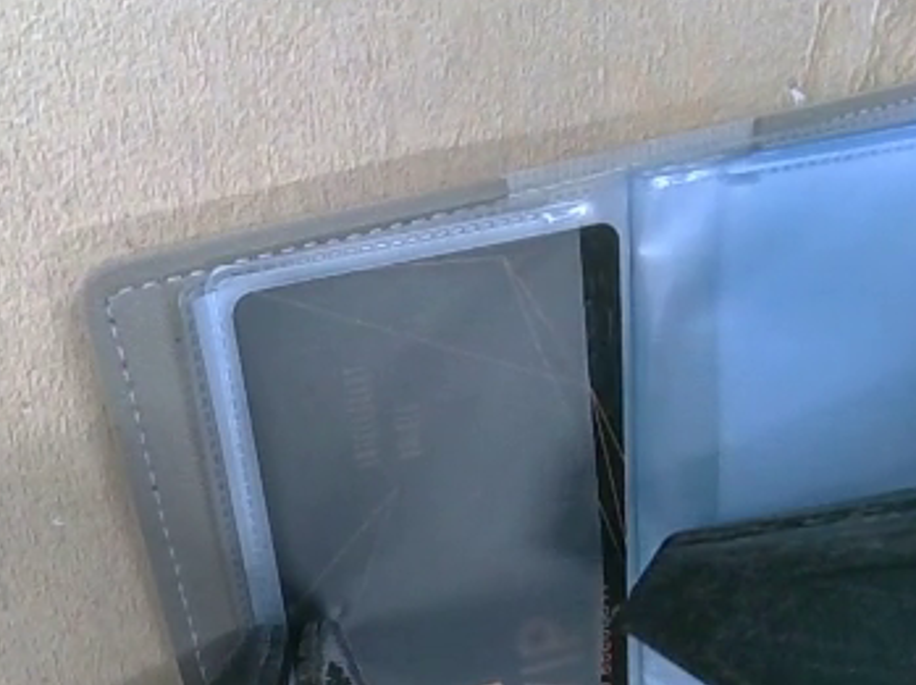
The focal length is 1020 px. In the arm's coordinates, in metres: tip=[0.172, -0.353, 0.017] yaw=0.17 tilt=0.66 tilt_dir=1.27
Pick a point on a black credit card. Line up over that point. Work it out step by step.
Black credit card: at (431, 397)
Spot straight below the gripper: (277, 625)
Offset right in the image ≈ 0.020 m
Offset up in the image ≈ 0.036 m
Image right, in the arm's axes = (cos(yaw), sin(yaw)) = (cos(0.17), sin(0.17)) = (0.986, 0.169)
Image up, in the arm's axes = (-sin(yaw), cos(yaw)) = (-0.169, 0.986)
Move = offset right * image right + offset up * image up = 0.020 * (0.986, 0.169) + 0.036 * (-0.169, 0.986) = (0.014, 0.039) m
New position = tip + move = (0.172, -0.353) + (0.014, 0.039) = (0.186, -0.314) m
Distance to move = sqrt(0.014^2 + 0.039^2) = 0.041 m
Lined up before the move (within 0.02 m)? 0.041 >= 0.02, so no
